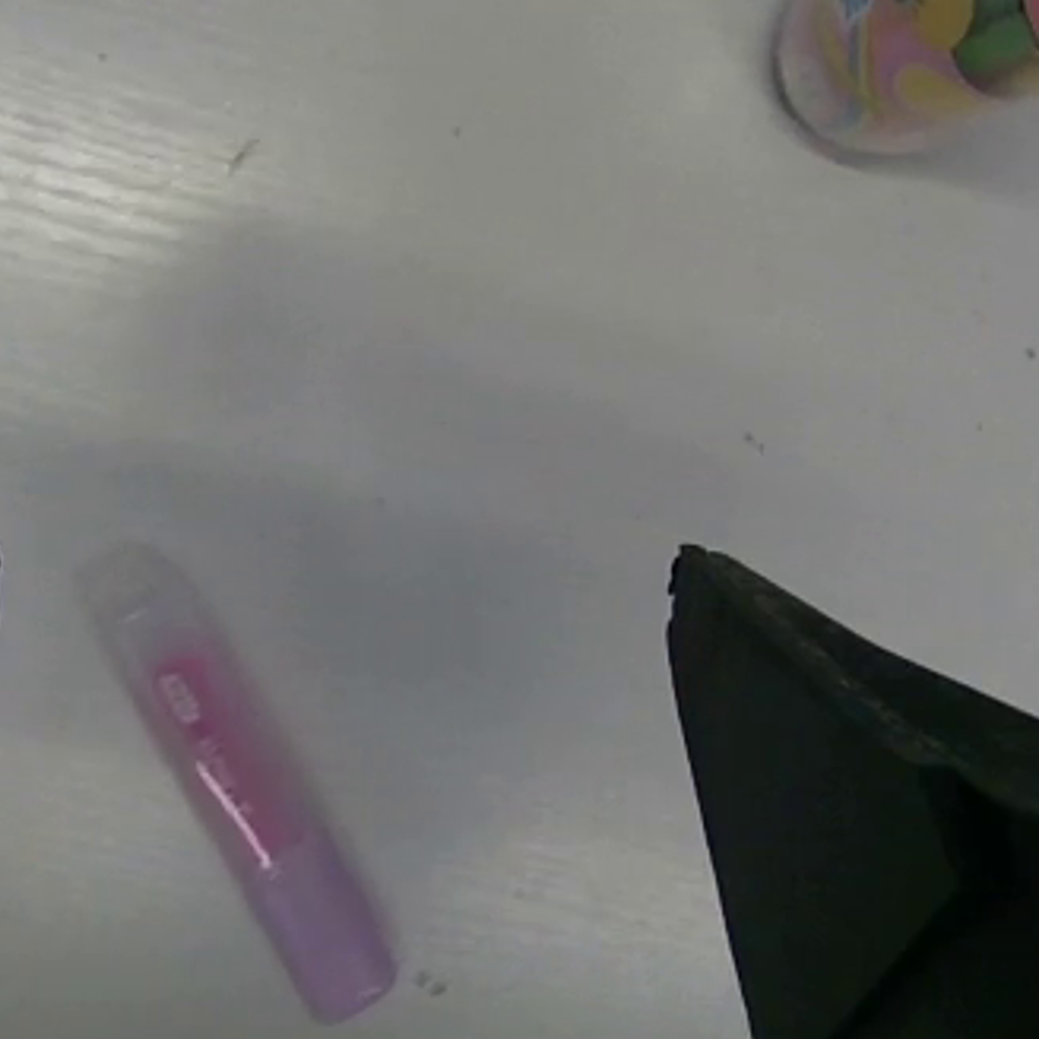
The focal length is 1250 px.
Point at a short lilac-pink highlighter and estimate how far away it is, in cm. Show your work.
Location: (239, 774)
Edges: (113, 553), (370, 1005)
Span in pixels = √((370 − 113)² + (1005 − 553)²) = 520 px
Physical span ≈ 12.6 cm
Depth = focal length × physical span / span in pixels = 1250 × 12.6 / 520 = 30.3 cm
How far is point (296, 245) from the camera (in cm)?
28.9
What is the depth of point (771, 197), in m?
0.303
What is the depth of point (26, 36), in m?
0.275
